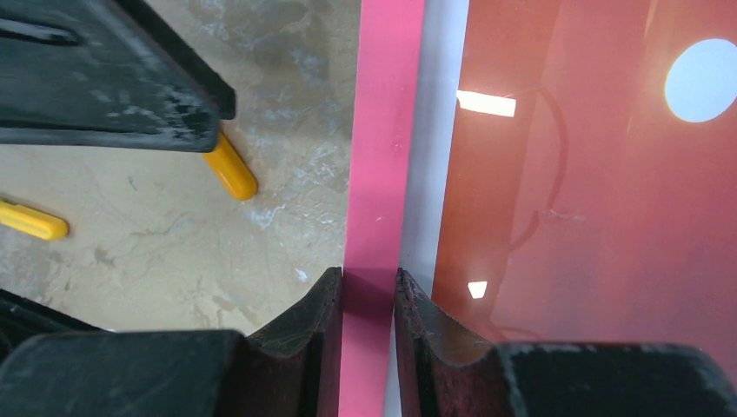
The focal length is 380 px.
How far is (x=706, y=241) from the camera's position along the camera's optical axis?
15.8 centimetres

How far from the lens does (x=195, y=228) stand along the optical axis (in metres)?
0.269

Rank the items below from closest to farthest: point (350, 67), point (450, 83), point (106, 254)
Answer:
point (450, 83) → point (350, 67) → point (106, 254)

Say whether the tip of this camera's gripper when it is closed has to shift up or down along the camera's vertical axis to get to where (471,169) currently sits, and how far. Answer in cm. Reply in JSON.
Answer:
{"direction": "up", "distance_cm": 4.4}

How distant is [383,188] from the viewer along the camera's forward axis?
130 mm

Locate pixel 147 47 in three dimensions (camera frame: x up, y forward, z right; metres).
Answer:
(0.039, 0.088, -0.054)

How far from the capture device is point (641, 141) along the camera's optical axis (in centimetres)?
15.0

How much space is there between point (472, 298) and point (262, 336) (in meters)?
0.118

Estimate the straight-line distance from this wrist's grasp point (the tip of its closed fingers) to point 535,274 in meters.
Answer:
0.078

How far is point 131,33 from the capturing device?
0.086 metres

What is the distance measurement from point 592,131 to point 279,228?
0.183 m

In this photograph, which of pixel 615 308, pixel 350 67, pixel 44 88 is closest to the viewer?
pixel 44 88

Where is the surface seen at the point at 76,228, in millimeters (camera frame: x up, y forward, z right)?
(-13, 309, -248)

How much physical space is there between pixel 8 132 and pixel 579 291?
0.203 metres

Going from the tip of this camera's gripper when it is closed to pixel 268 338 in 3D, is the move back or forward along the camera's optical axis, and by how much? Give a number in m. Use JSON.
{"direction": "back", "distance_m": 0.070}

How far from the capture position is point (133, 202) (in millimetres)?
283

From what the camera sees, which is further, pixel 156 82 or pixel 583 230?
pixel 583 230

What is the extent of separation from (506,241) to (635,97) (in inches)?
2.97

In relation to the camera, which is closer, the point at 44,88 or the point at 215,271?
the point at 44,88

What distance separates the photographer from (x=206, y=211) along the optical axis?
0.863ft

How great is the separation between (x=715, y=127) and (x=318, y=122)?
7.28 inches

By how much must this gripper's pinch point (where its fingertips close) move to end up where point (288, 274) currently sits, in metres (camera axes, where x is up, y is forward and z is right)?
(-0.015, 0.105, -0.057)

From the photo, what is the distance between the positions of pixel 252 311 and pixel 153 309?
0.316ft

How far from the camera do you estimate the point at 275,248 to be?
0.252 metres

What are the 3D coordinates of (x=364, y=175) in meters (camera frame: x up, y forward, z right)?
(0.013, 0.130, -0.004)

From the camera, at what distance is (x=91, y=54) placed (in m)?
0.085

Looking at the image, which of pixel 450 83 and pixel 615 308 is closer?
pixel 450 83
